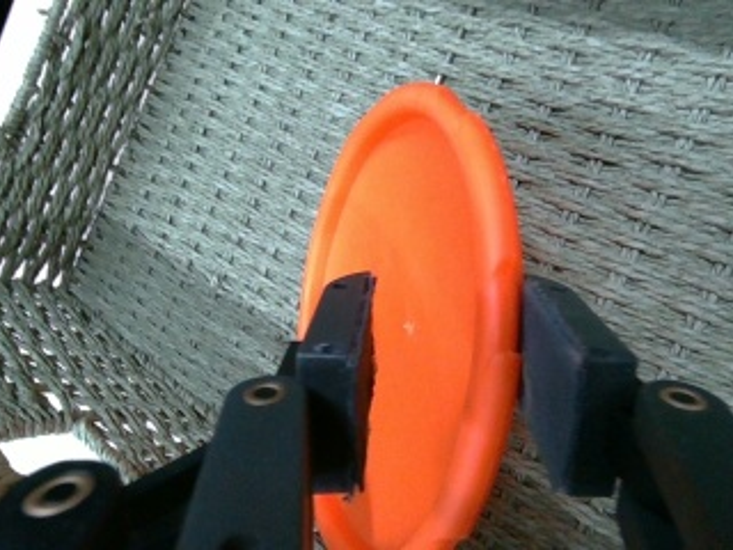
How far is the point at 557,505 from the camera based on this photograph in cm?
16.9

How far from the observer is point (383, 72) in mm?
231

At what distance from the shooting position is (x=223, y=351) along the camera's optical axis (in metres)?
0.257

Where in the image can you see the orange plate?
(424,310)

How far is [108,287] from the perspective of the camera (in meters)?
0.308

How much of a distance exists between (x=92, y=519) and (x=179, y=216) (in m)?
0.253

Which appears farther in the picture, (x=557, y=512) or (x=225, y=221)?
(x=225, y=221)

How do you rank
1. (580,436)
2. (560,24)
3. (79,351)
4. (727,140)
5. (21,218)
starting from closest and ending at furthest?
(580,436) < (727,140) < (560,24) < (79,351) < (21,218)

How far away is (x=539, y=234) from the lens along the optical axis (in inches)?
7.31

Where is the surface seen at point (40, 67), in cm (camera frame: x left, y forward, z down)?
(16.7, 26.4, -10.7)

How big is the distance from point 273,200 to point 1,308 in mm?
153

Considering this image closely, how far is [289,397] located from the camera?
70 millimetres

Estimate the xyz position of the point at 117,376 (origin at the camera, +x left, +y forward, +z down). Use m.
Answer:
(0.121, 0.250, 0.050)

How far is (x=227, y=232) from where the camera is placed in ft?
0.876

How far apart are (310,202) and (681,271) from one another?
0.523ft

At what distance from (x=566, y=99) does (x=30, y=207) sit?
0.938 ft

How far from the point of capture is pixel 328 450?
0.076 m

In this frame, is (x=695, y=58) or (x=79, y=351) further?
(x=79, y=351)
